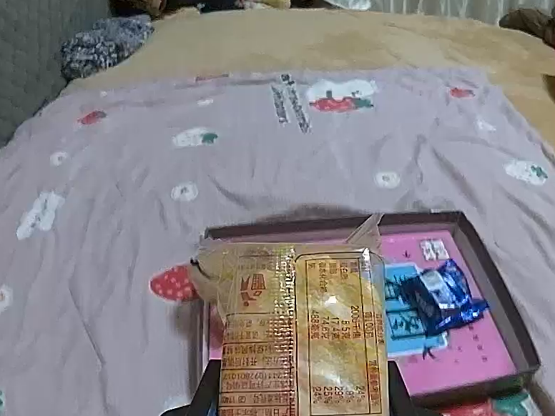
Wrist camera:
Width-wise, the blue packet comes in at 2.4 inches.
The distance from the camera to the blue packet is 16.8 inches.
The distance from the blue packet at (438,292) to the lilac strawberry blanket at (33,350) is 16.5 inches.
